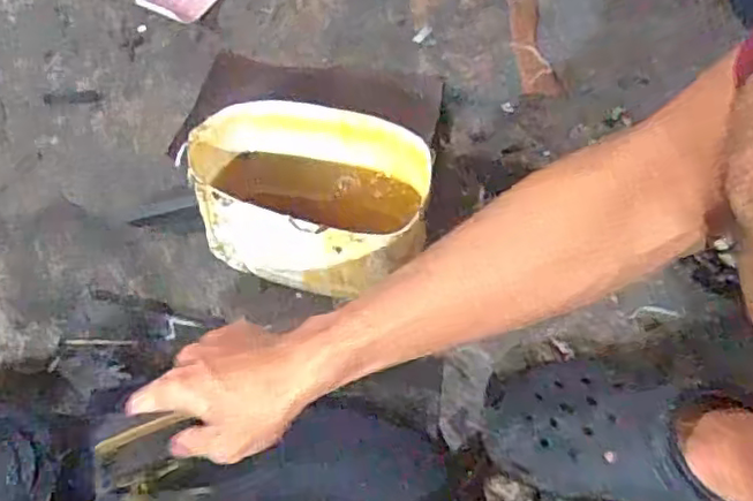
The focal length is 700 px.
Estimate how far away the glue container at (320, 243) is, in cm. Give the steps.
Edges: (187, 180), (432, 180)
Physical span ~ 21.5 cm
Span in the image = 432 - 187 = 245 px
Distance from the camera = focal length * physical span / span in the image = 700 * 21.5 / 245 = 61.4 cm
